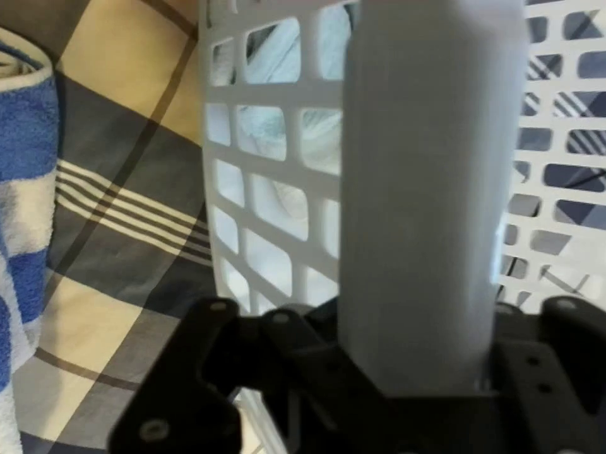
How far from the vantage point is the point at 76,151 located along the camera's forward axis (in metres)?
0.365

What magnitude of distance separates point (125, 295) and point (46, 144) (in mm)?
160

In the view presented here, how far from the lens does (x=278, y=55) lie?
303 mm

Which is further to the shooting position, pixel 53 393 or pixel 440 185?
pixel 53 393

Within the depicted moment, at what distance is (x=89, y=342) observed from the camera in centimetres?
43.6

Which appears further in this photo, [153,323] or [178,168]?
[153,323]

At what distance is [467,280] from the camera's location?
0.100 metres

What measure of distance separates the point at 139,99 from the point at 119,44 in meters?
0.042

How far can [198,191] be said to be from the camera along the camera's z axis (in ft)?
1.374

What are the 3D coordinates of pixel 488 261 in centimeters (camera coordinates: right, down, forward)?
(4.0, 0.8, 10.1)

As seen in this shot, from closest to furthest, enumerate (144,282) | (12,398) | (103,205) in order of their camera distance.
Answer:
(12,398)
(103,205)
(144,282)

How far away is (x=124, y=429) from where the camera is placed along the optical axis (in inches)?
3.29

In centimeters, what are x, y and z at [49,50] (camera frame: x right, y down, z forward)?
(-18.2, -12.7, 33.3)

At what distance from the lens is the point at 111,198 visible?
0.391 meters

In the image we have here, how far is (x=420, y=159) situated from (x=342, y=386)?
0.047 m

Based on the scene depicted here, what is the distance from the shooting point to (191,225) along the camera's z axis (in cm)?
43.0

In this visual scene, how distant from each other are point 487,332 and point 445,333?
0.012 meters

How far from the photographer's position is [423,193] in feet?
0.312

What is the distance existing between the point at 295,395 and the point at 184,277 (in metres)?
0.370

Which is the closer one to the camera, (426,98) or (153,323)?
(426,98)

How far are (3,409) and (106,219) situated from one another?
159 mm

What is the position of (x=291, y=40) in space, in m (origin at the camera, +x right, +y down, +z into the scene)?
(-0.008, -0.123, 0.304)

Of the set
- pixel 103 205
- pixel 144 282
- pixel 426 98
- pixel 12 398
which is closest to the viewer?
pixel 426 98
